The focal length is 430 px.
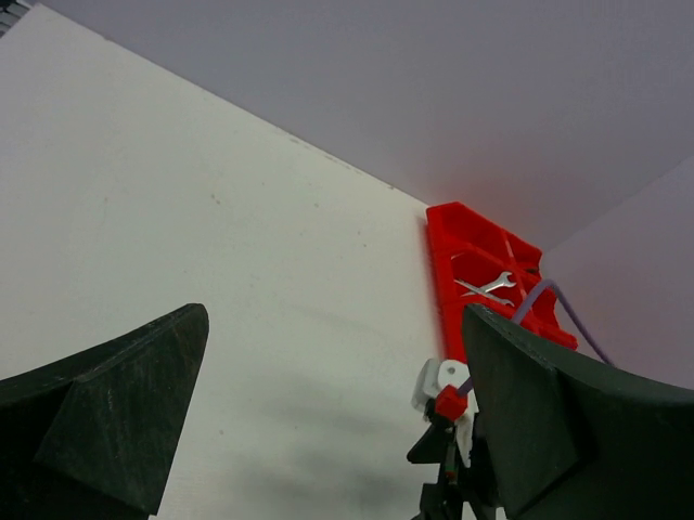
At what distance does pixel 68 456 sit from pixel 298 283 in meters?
0.519

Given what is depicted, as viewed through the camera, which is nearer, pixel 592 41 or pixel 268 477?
pixel 268 477

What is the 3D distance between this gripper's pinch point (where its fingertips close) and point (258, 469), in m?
0.347

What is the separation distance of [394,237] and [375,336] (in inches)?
9.26

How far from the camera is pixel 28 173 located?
0.451 meters

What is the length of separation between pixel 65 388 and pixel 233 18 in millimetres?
676

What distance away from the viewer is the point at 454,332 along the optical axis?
2.284 ft

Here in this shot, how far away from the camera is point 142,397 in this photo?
104mm

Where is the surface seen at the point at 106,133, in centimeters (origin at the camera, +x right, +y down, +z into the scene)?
(-31.3, -17.0, 54.0)

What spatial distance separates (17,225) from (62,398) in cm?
44.5

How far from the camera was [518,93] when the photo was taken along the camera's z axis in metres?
0.736

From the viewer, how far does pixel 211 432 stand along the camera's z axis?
1.373ft

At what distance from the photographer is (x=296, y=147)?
0.770m

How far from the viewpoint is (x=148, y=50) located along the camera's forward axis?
25.54 inches

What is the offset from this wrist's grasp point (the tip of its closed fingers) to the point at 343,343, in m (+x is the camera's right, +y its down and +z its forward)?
(-0.004, 0.091, 0.434)

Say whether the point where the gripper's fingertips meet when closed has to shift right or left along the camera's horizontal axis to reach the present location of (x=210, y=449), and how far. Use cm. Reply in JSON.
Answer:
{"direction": "left", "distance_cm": 13.0}

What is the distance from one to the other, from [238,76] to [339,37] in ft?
0.582

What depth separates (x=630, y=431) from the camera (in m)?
0.060

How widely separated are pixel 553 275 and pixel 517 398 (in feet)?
3.515

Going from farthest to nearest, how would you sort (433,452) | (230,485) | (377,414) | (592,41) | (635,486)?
(592,41)
(377,414)
(433,452)
(230,485)
(635,486)

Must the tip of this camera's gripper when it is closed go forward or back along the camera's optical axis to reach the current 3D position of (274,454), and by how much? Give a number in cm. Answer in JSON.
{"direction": "forward", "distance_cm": 29.5}

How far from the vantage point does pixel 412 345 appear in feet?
2.184

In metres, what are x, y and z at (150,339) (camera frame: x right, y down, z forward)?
(-0.051, 0.019, 0.108)

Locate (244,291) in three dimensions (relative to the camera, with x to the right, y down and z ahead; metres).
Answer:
(-0.133, 0.033, 0.534)

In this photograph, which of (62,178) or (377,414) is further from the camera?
(377,414)

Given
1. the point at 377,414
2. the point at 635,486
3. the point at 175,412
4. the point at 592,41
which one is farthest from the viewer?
the point at 592,41
